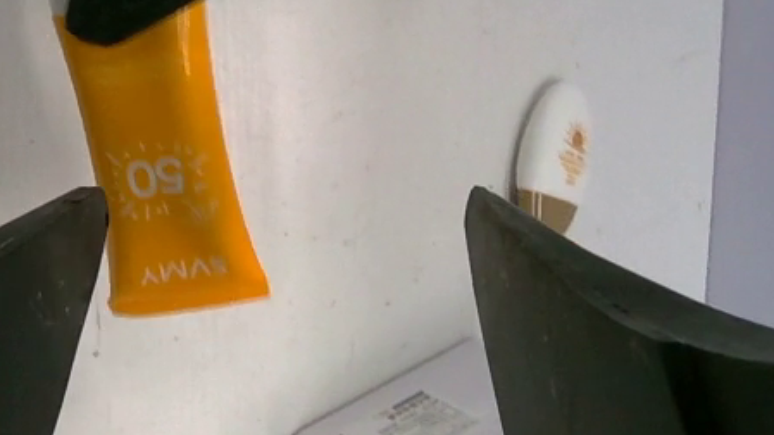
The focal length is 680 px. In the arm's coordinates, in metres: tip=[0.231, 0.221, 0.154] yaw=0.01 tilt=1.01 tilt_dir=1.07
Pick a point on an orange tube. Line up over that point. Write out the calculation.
Orange tube: at (180, 242)
Where the gripper would land: (215, 186)
Offset right in the image ≈ -0.005 m
Offset up in the image ≈ -0.015 m
Image right, in the arm's axes = (cos(yaw), sin(yaw)) = (cos(0.01), sin(0.01)) = (1.000, 0.010)
Image up, in the arm's axes = (-sin(yaw), cos(yaw)) = (-0.010, 1.000)
Move = offset right · image right + offset up · image up = -0.005 · (1.000, 0.010) + (-0.015) · (-0.010, 1.000) = (-0.005, -0.015) m
Target = tip + move = (0.231, 0.221) + (-0.005, -0.015) = (0.226, 0.206) m
Length of the move = √((-0.005)² + (-0.015)²) = 0.016 m
Lined up to begin with (within 0.02 m)? 0.016 < 0.02, so yes
